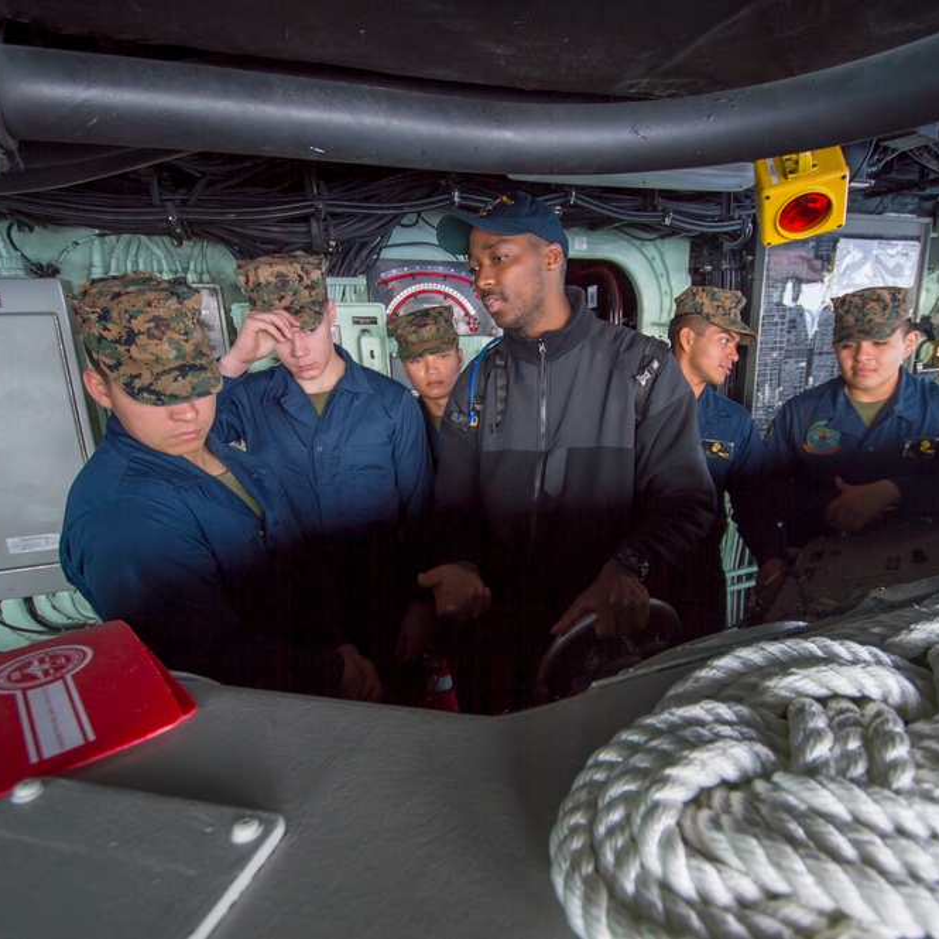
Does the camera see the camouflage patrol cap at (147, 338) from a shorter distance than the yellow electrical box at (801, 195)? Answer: yes
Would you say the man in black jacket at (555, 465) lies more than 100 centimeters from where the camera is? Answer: yes
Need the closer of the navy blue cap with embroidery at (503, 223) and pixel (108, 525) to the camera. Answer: Pixel (108, 525).
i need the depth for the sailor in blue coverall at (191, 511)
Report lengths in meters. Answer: Around 1.185 meters.
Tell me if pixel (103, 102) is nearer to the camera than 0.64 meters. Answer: no
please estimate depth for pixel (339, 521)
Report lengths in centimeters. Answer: I'd estimate 169.9 centimeters.
